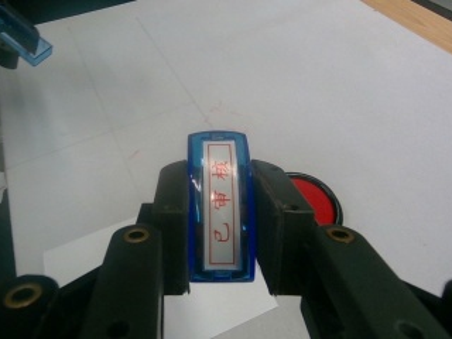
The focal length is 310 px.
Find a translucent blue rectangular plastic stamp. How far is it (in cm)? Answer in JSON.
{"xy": [222, 204], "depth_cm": 8.8}
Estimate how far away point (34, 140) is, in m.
0.31
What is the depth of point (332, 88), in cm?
33.3
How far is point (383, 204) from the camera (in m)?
0.25
